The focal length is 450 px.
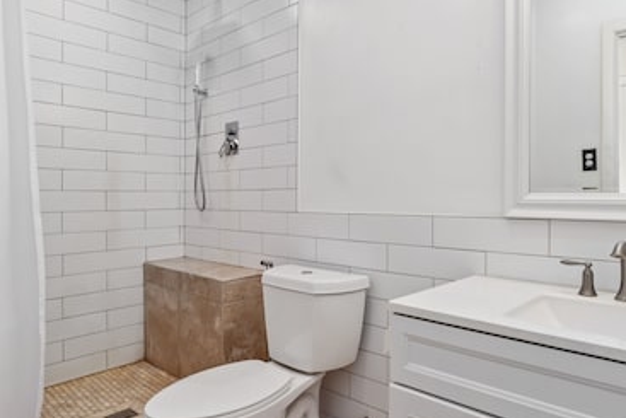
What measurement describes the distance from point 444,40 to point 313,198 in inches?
33.4

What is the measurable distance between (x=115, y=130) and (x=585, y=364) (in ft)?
8.05

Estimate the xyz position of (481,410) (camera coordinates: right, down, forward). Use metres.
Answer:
(0.38, 0.44, 0.97)

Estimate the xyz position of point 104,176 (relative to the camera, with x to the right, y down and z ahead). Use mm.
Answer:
(-1052, -175, 2546)

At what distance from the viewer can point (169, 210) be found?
2785 millimetres

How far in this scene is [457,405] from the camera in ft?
3.32

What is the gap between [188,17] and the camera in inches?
110

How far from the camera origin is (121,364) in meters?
2.60

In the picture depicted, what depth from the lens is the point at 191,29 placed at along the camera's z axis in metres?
2.76

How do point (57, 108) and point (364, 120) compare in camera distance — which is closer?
point (364, 120)

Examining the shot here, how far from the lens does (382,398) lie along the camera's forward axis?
1700mm

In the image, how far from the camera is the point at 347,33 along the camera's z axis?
1.80m

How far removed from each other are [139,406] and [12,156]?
45.9 inches

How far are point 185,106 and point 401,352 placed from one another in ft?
7.14

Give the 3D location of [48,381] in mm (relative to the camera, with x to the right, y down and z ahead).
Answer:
(-1220, 811, 2395)

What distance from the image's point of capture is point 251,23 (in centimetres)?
231

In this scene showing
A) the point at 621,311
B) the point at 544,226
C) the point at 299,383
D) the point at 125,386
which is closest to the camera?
the point at 621,311

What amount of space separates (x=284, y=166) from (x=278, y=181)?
0.26ft

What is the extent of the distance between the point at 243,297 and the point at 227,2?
1.56 m

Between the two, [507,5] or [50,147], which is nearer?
[507,5]

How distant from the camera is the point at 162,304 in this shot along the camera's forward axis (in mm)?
2449

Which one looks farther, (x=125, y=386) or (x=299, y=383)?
(x=125, y=386)

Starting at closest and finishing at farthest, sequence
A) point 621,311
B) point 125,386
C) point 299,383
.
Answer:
point 621,311, point 299,383, point 125,386
